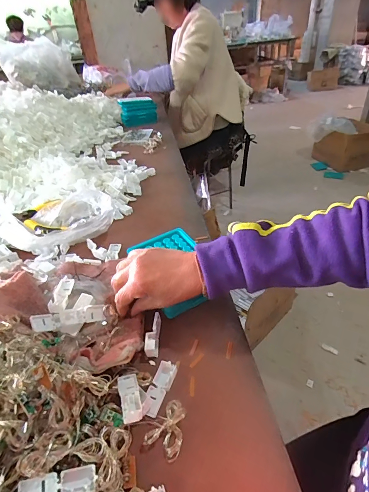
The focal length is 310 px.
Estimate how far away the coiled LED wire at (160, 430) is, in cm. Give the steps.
Opposite edges: (170, 401), (170, 463)
Physical size ~ 5.8 cm
Apparent size = 463 - 401 = 62 px
Depth = focal length * physical size / apparent size = 310 * 5.8 / 62 = 29.0 cm
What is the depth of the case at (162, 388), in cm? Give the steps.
Opposite edges: (171, 362), (146, 415)
Physical size ~ 6.2 cm
Apparent size = sqrt((171 - 146)**2 + (415 - 362)**2) = 59 px
Depth = focal length * physical size / apparent size = 310 * 6.2 / 59 = 32.6 cm
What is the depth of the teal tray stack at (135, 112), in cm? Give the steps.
Opposite edges: (120, 114), (157, 113)
Physical size ~ 14.8 cm
Apparent size = sqrt((157 - 120)**2 + (114 - 113)**2) = 37 px
Depth = focal length * physical size / apparent size = 310 * 14.8 / 37 = 124.0 cm
